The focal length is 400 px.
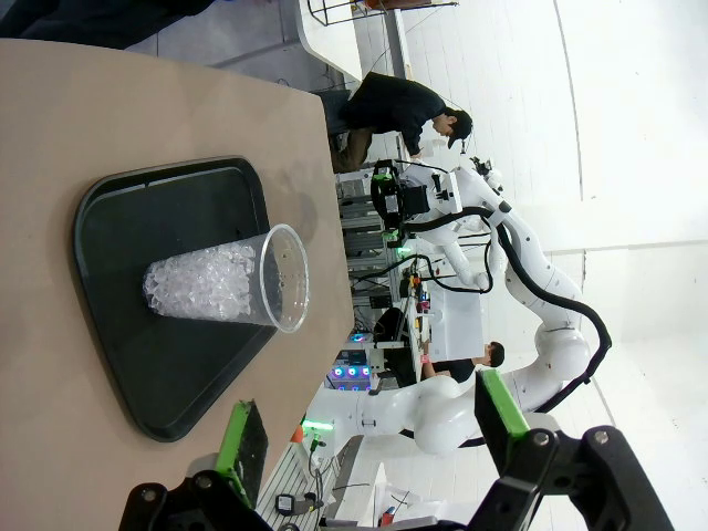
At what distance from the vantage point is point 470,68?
3.475 meters

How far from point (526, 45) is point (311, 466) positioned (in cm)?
405.4

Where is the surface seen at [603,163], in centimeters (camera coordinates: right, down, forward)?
(242.2, -126.0, 340.3)

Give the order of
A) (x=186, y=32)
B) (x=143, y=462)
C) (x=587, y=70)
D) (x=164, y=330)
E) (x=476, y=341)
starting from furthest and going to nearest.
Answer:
(x=587, y=70)
(x=476, y=341)
(x=186, y=32)
(x=164, y=330)
(x=143, y=462)

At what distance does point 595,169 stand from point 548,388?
11.755ft

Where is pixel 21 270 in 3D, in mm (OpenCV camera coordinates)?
(-256, -13, 219)

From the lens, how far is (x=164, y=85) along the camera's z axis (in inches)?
14.46

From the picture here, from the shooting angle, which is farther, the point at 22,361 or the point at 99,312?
the point at 99,312

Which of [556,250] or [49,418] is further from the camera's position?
[556,250]

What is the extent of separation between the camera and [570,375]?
2.506ft

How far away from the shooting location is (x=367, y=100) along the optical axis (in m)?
2.189

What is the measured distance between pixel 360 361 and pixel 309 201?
237.3 centimetres

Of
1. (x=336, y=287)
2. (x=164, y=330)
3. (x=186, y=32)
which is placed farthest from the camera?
(x=186, y=32)

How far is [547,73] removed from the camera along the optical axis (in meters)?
3.274

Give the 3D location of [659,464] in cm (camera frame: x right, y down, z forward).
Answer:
(241.8, 144.1, 238.8)

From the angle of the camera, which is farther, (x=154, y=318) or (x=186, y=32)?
(x=186, y=32)

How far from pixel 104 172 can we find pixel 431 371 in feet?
9.887

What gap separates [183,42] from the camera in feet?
5.220

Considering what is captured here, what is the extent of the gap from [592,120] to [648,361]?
8.760ft

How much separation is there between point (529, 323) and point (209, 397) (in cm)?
424.2

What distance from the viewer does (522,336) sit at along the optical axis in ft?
13.867

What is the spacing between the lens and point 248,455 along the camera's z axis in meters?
0.119

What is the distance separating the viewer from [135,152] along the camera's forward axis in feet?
1.110
